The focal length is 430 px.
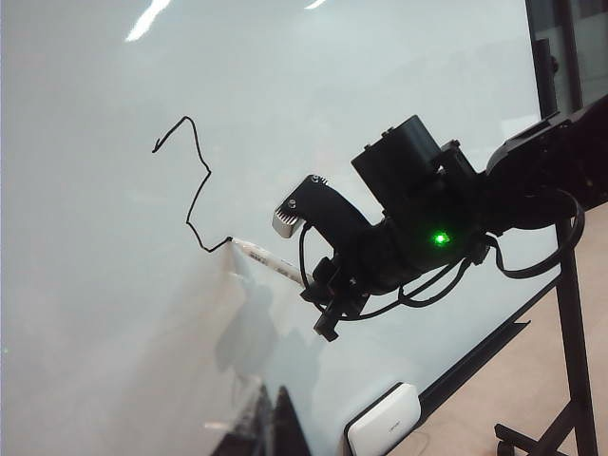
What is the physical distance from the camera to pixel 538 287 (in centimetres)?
87.7

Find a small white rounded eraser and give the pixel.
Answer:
(385, 428)

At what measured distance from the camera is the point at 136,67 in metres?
0.415

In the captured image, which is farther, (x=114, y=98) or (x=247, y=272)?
(x=247, y=272)

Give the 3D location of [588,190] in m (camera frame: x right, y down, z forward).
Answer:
(0.173, -0.024, 0.271)

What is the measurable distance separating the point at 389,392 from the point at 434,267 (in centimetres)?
36.5

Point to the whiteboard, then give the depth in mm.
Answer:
(96, 332), 414 mm

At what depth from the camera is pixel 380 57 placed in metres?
0.588

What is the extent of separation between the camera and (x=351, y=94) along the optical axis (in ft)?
1.855

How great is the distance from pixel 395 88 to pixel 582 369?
82.5 centimetres

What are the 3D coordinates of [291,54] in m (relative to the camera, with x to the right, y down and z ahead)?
(-0.025, -0.206, 0.510)

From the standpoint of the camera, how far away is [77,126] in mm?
392

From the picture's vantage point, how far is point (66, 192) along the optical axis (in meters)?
0.391

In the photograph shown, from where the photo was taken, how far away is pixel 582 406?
3.379 ft

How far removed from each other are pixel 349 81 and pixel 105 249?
1.167ft

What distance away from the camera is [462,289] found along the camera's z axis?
2.406 ft

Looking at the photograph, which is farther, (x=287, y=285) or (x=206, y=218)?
(x=287, y=285)

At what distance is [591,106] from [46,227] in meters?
0.431

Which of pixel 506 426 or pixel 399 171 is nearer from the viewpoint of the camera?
pixel 399 171

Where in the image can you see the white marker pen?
(267, 259)
